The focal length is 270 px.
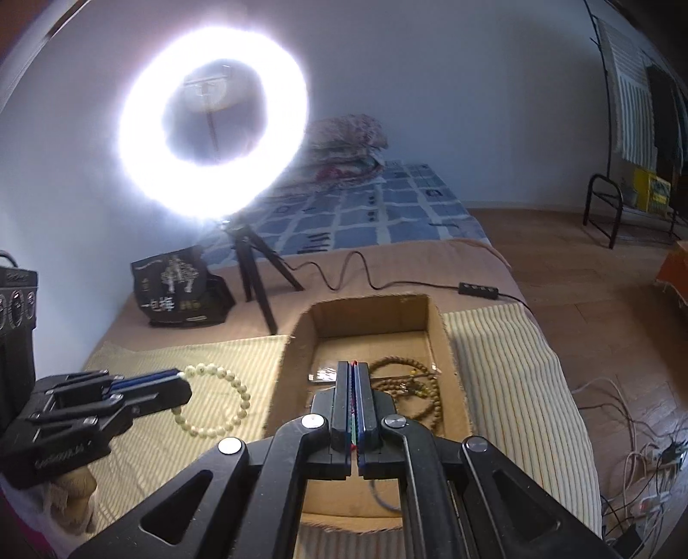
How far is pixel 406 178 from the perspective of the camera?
3.615 feet

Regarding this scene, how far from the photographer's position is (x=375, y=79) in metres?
1.089

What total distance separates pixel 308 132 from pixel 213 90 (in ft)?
2.615

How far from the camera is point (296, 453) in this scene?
6.2 centimetres

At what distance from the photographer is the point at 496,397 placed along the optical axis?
0.251 meters

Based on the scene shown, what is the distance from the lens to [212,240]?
91.5 centimetres

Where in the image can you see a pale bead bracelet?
(215, 400)

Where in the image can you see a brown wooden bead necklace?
(409, 387)

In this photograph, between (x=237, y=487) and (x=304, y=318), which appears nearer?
(x=237, y=487)

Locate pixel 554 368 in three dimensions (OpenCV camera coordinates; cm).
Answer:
(27.0, 9.1, 25.5)

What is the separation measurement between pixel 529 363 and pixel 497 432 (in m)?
0.106

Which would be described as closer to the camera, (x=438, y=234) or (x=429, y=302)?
(x=429, y=302)

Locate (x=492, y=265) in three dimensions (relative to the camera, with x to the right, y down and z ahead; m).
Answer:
(0.284, -0.065, 0.457)

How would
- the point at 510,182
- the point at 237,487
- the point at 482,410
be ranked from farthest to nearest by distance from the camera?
the point at 510,182, the point at 482,410, the point at 237,487

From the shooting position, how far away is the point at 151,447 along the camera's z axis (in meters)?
0.255

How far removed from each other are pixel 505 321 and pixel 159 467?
0.522 meters

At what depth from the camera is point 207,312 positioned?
44.2cm

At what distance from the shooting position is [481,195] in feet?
4.746

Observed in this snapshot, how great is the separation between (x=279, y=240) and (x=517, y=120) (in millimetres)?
1555

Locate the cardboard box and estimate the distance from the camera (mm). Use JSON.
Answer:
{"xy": [284, 370], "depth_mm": 273}

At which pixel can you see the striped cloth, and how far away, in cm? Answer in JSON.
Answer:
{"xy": [142, 439], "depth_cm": 26.5}
